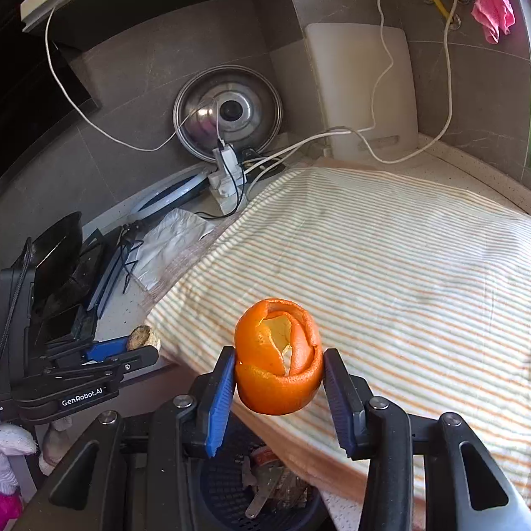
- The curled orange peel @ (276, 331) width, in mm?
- About 37 millimeters across.
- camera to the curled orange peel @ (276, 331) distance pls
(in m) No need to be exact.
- It's about 0.11 meters away.
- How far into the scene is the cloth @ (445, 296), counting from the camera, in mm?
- The camera is 243 millimeters from the cloth @ (445, 296).
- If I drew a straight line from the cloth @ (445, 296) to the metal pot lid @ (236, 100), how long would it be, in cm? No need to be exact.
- About 66 centimeters apart.
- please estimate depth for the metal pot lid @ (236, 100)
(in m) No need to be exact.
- 0.55 meters.
